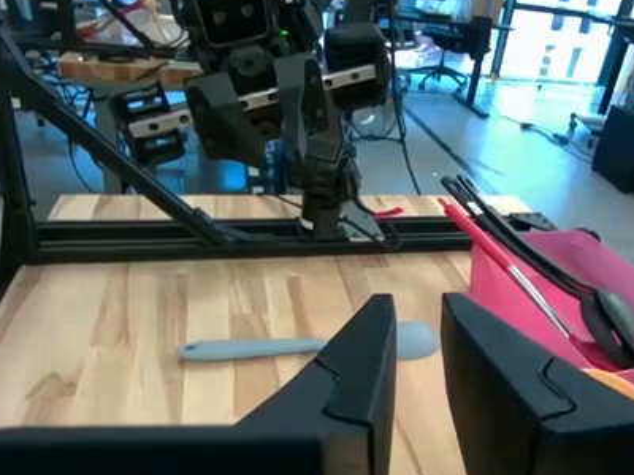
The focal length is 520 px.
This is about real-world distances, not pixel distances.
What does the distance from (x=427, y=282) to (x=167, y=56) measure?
48.43 inches

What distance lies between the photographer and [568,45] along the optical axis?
15.502 ft

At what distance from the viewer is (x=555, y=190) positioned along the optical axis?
10.176 feet

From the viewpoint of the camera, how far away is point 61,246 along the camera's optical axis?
0.651m

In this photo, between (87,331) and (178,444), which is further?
(87,331)

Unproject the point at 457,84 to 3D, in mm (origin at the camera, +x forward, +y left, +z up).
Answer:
(4974, -1398, 1518)

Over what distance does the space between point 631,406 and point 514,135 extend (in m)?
4.368

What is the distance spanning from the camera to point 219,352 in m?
0.524

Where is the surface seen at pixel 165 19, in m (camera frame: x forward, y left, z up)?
(1.717, 0.482, 0.704)

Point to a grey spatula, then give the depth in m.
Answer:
(301, 345), 0.542 m

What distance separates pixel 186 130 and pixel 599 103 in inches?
192.86

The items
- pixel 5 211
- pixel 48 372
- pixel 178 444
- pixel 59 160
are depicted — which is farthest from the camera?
pixel 59 160

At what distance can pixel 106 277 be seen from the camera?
2.063 feet

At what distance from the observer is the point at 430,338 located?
1.843 feet

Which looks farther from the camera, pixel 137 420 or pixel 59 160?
pixel 59 160

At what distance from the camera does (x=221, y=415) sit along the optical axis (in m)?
0.464

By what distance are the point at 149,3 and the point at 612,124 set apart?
299.0cm

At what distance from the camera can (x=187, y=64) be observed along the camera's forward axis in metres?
1.557
